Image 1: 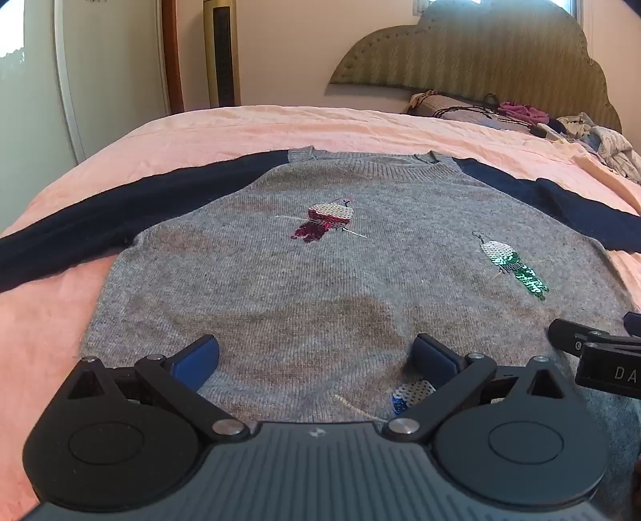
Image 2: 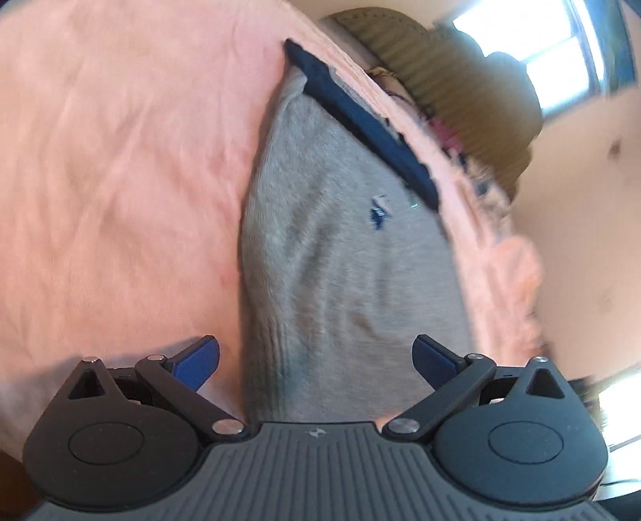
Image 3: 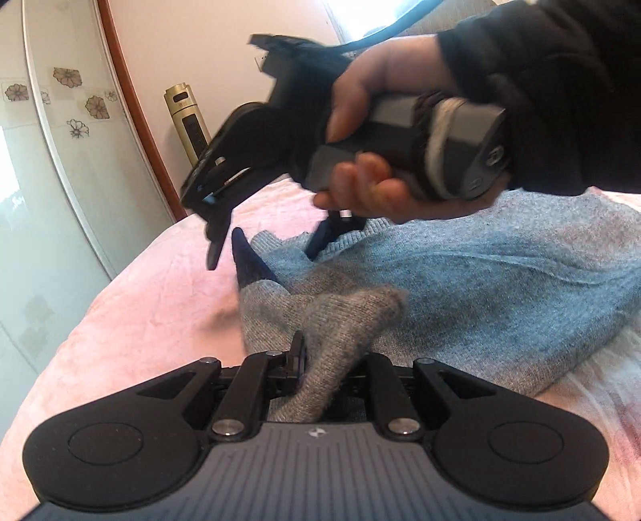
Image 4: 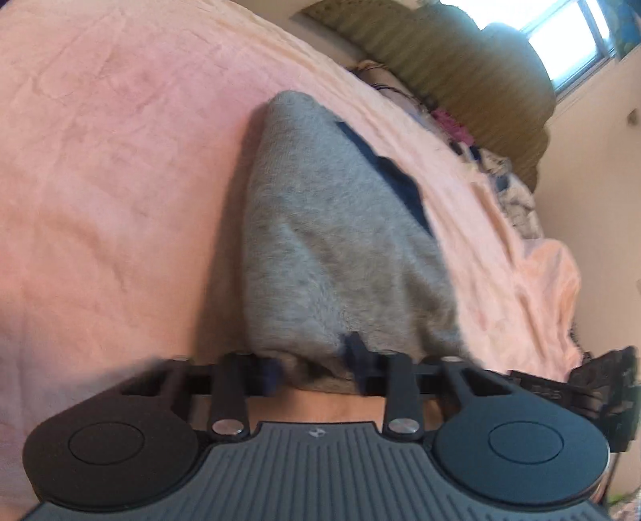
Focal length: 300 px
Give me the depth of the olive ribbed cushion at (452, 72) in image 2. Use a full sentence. Looking through the camera, the olive ribbed cushion at (452, 72) in image 2 is about 52.0 inches away.
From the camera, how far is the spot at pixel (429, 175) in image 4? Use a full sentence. The scene depth at the spot at pixel (429, 175) in image 4 is 19.1 inches.
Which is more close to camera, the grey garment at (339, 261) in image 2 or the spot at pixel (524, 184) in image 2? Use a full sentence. The nearer to the camera, of the grey garment at (339, 261) in image 2 and the spot at pixel (524, 184) in image 2, is the grey garment at (339, 261) in image 2.
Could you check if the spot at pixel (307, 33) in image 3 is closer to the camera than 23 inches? Nope.
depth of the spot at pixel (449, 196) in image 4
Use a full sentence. The camera is separated from the spot at pixel (449, 196) in image 4 by 19.7 inches.
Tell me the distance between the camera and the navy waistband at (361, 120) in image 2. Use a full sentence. The navy waistband at (361, 120) in image 2 has a depth from the camera of 16.0 inches.
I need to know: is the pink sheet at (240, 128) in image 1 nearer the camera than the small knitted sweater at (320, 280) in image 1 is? Nope.
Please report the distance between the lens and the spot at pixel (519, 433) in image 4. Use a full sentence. The z-distance from the camera to the spot at pixel (519, 433) in image 4 is 1.9 inches.
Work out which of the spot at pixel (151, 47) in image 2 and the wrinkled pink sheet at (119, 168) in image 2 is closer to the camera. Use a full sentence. Of the wrinkled pink sheet at (119, 168) in image 2 and the spot at pixel (151, 47) in image 2, the one nearer the lens is the wrinkled pink sheet at (119, 168) in image 2.
